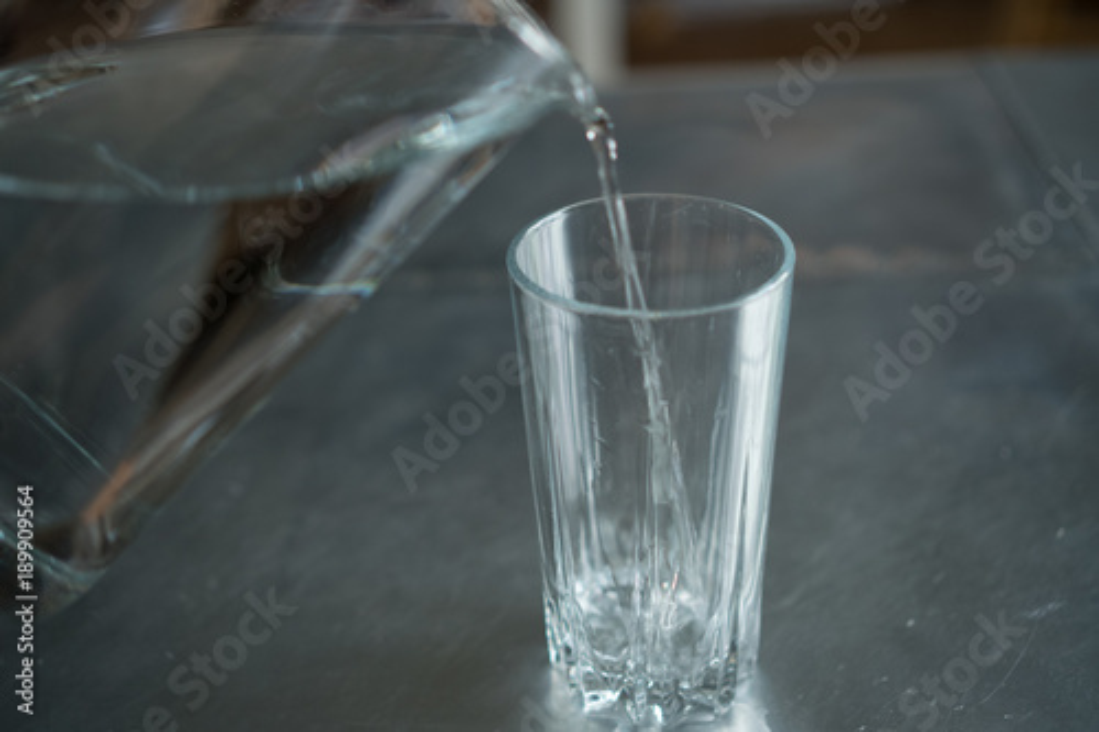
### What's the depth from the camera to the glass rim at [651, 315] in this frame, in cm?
Approx. 48.3 cm.

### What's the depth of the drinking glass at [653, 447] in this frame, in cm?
Approx. 51.8 cm.

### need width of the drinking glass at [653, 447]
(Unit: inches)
Approx. 2.6 in.

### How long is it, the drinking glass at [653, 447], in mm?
Approx. 143 mm.

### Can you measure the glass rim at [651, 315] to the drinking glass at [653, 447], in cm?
Approx. 4.9 cm.

